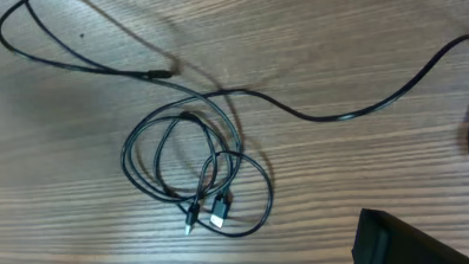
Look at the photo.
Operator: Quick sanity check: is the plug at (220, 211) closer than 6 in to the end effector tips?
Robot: no
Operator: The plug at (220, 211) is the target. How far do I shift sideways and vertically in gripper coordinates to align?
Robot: right 1.4 in; down 6.8 in
